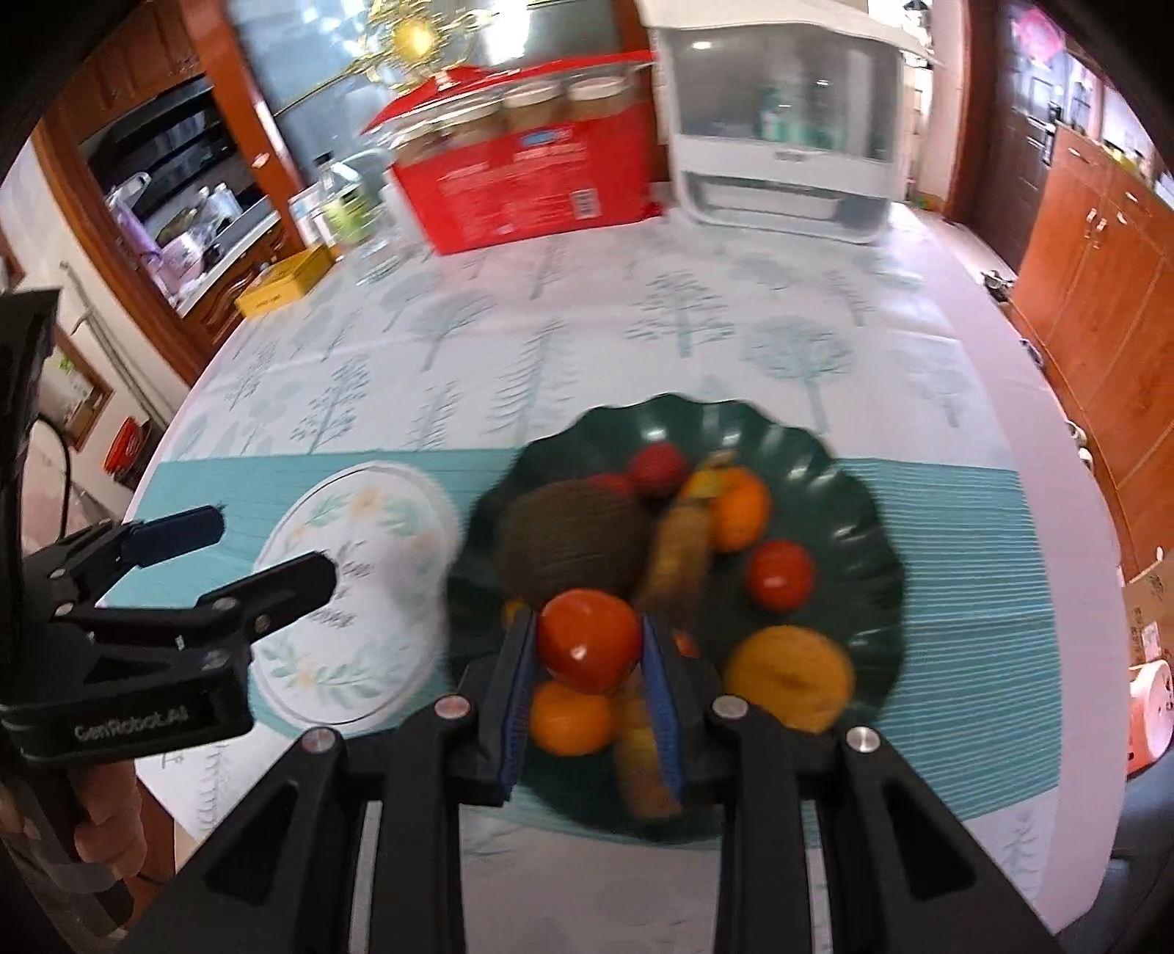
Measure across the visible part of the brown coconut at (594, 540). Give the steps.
Actual span ≈ 6.9 cm
Edges: (494, 548), (654, 536)
Span in the image = √((654 − 494)² + (548 − 536)²) = 160 px
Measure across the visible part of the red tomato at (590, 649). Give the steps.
Actual span ≈ 2.8 cm
Edges: (590, 588), (590, 694)
Span in the image = 694 − 588 = 106 px
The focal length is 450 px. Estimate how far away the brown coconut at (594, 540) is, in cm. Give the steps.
Distance from the camera = focal length × actual span / span in the image = 450 × 6.9 / 160 = 19.4 cm
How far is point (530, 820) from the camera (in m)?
0.184
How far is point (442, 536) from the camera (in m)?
0.278
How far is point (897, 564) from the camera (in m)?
0.187
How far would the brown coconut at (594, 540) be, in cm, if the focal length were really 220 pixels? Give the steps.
Distance from the camera = focal length × actual span / span in the image = 220 × 6.9 / 160 = 9.5 cm
